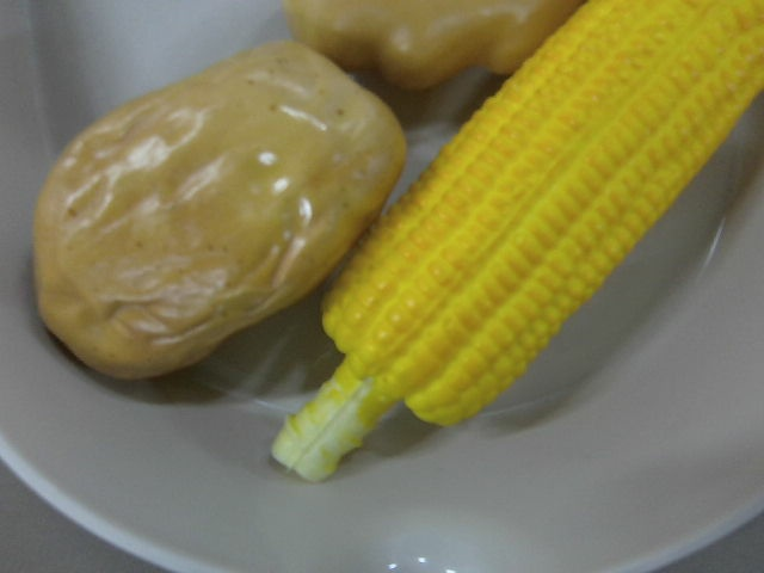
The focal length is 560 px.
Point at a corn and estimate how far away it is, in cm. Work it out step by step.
Location: (550, 184)
Opposite edges: (438, 157), (592, 293)
Size in pixels = sqrt((592 - 438)**2 + (293 - 157)**2) = 205 px
Actual size ~ 4.7 cm
Depth = focal length * actual size / size in pixels = 560 * 4.7 / 205 = 12.8 cm
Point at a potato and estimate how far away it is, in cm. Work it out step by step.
Location: (203, 205)
Opposite edges: (39, 306), (379, 100)
Size in pixels = sqrt((379 - 39)**2 + (306 - 100)**2) = 398 px
Actual size ~ 8.7 cm
Depth = focal length * actual size / size in pixels = 560 * 8.7 / 398 = 12.2 cm
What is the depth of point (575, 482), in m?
0.12
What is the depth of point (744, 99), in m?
0.13
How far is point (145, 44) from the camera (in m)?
0.16
